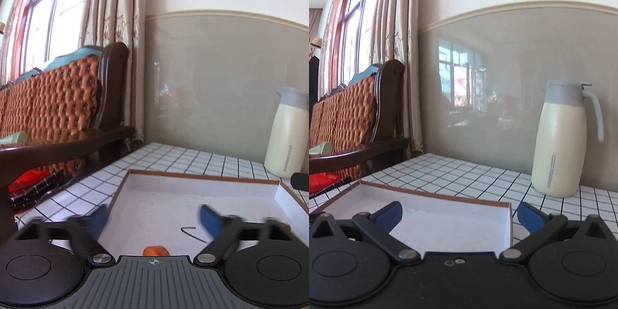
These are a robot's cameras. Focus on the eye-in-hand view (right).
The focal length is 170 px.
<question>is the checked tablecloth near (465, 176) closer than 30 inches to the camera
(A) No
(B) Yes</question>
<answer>B</answer>
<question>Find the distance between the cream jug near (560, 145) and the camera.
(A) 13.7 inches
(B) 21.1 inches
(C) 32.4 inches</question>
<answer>A</answer>
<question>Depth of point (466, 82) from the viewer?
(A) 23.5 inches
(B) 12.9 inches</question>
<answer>A</answer>
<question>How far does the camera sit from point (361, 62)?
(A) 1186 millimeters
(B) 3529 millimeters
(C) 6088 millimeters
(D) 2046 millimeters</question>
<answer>A</answer>
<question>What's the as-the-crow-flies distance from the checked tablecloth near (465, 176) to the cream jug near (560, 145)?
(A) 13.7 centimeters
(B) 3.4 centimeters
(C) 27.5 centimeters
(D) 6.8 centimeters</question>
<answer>C</answer>
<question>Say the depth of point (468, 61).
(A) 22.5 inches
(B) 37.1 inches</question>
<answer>A</answer>
